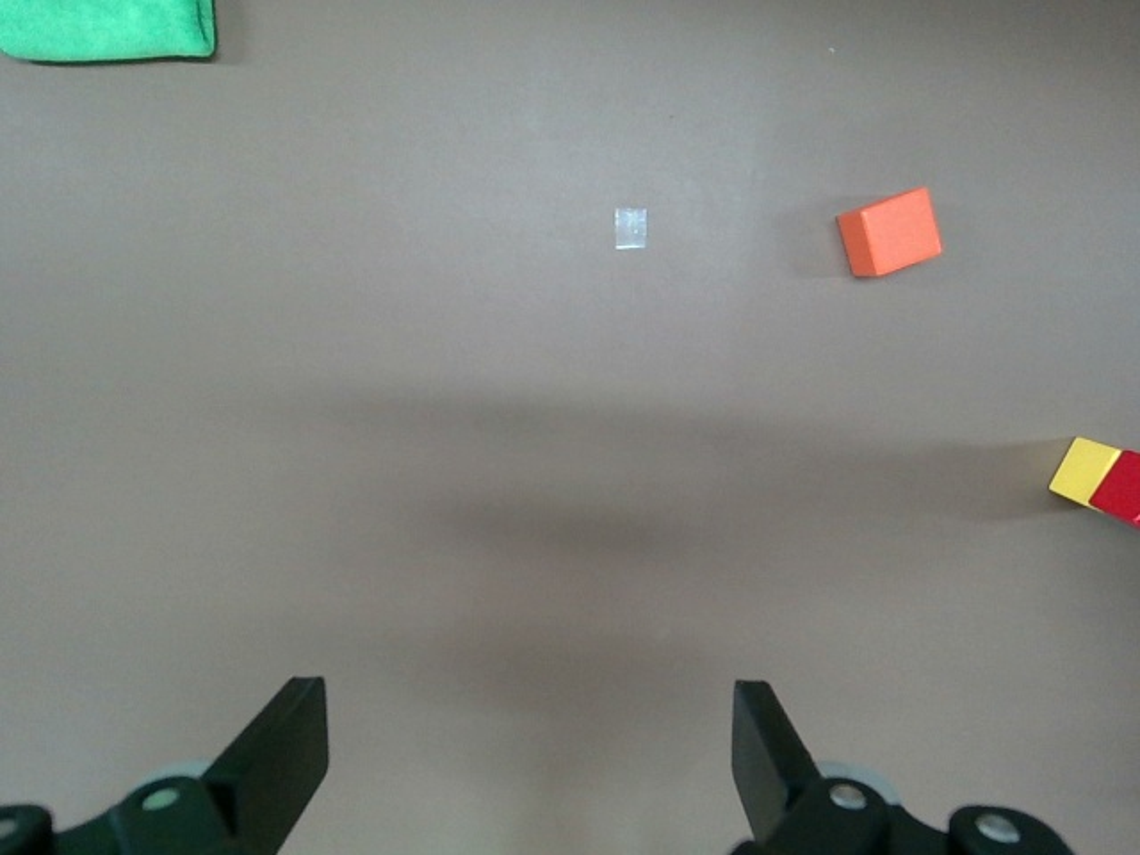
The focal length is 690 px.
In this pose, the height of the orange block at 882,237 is 47 mm.
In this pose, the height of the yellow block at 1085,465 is 43 mm.
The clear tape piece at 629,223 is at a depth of 538 mm.
